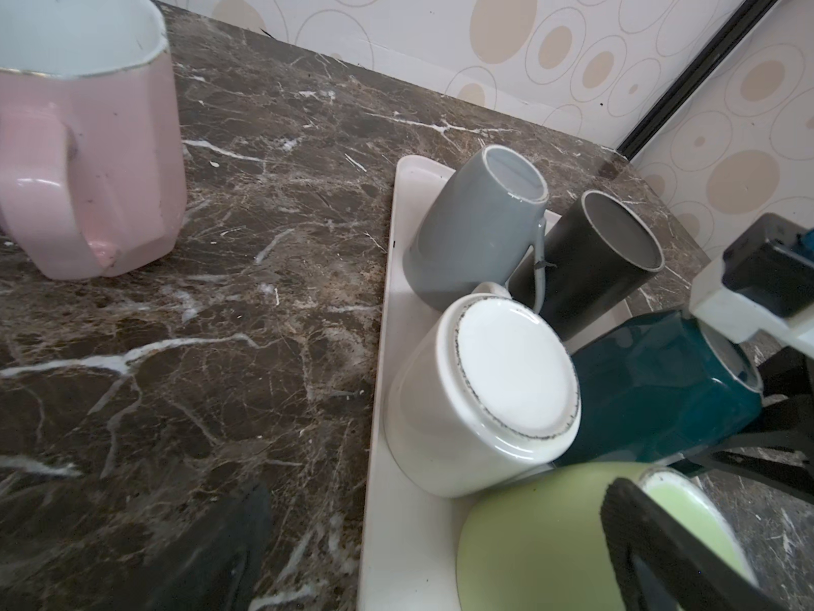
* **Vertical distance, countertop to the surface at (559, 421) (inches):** 3.3
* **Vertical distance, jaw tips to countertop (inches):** 4.0
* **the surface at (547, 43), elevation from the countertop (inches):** 3.7
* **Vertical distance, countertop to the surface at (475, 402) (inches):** 3.3
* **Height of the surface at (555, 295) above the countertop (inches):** 1.7
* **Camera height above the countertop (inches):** 7.9
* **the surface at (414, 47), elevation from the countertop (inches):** 1.0
